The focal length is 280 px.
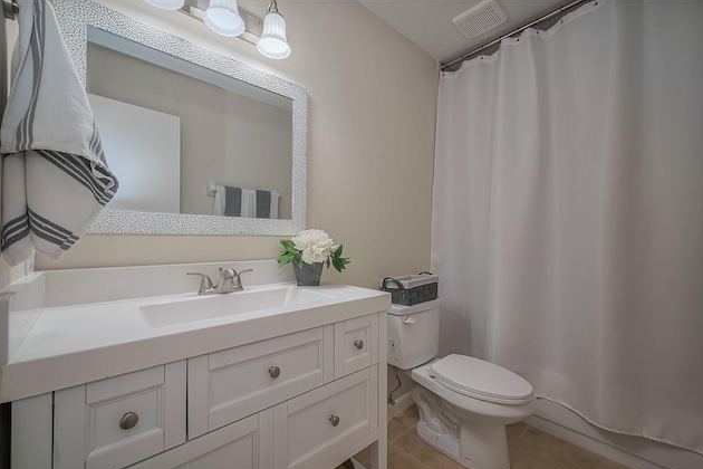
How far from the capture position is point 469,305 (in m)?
1.90

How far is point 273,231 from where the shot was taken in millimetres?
1263

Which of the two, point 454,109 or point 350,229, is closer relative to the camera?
point 350,229

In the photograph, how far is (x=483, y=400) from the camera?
1218 millimetres

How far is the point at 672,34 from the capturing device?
1275 millimetres

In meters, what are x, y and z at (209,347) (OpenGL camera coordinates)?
(-0.32, -0.26, -0.63)

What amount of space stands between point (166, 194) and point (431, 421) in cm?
167

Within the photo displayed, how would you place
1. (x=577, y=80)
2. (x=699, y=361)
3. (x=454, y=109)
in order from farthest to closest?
(x=454, y=109) → (x=577, y=80) → (x=699, y=361)

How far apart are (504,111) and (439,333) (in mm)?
1463

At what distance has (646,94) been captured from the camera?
1332 millimetres

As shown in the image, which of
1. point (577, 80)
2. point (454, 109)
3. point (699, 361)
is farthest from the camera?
point (454, 109)

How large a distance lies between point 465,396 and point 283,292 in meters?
0.93

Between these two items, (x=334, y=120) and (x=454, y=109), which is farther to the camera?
(x=454, y=109)

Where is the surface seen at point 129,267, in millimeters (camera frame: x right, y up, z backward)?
(-711, -105, -898)

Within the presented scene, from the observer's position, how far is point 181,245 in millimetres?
1025

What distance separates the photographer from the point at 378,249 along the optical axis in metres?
1.70

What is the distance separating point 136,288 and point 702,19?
2.46 meters

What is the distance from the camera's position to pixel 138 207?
94 centimetres

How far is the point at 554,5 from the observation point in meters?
1.58

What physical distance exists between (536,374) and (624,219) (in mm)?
942

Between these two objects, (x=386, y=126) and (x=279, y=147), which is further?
(x=386, y=126)

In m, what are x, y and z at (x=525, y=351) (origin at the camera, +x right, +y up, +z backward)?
(1.01, -0.68, -1.64)

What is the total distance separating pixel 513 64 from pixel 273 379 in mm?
2098
